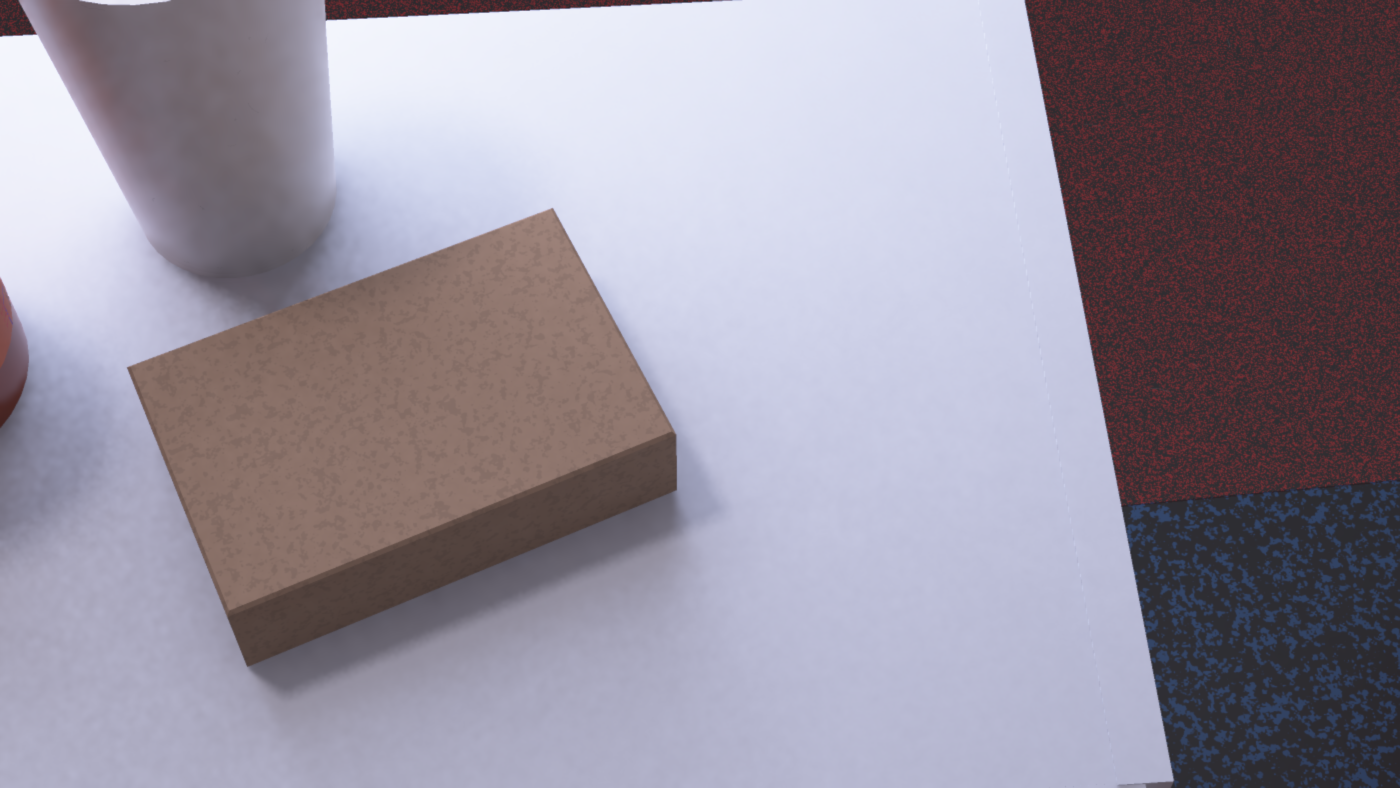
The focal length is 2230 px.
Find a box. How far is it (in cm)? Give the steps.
Pixel: (404, 432)
Endpoints: (187, 516), (624, 340)
Span in the image = sqrt((624 - 187)^2 + (516 - 340)^2) = 471 px
Real span ≈ 10.0 cm
Depth = focal length * real span / span in the image = 2230 * 10.0 / 471 = 47.3 cm
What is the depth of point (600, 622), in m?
0.479
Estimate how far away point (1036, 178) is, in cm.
54.1
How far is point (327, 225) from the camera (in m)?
0.533
